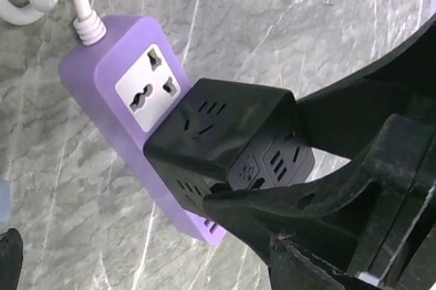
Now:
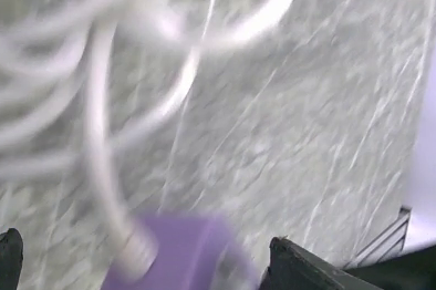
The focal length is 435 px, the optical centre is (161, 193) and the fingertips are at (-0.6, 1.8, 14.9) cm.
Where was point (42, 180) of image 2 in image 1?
[51, 117]
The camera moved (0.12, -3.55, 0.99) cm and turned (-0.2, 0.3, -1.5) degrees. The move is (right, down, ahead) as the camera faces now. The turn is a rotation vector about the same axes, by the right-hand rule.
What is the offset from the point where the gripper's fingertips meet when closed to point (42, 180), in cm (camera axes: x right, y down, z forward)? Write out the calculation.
Same point in image 1: (51, 117)
Lens distortion: small
Without the rotation = (51, 117) rotated by (0.2, -0.3, 1.5) degrees = (51, 112)
Shift in y = 112 - 180 = -68 px
Pixels from centre = 112 - 193 = -81 px
Depth = (focal length * move down - pixels from centre * move ahead) / shift = (435 * (-3.55) - (-81) * 0.99) / (-68) = (-1544.25 - (-80.19)) / (-68) = -1464.06 / (-68) = 21.5 cm
Right of the camera = (x - centre x) * depth / focal length = (42 - 161) * 21.5 / 435 = -5.9 cm
Down from the camera = (y - centre y) * depth / focal length = (180 - 193) * 21.5 / 435 = -0.6 cm
Offset = (right, down, depth) - fingertips = (-5.9, -0.6, 21.5) - (-0.6, 1.8, 14.9) = (-5.3, -2.4, 6.6) cm
If I closed now, would that point be between the fingertips? no
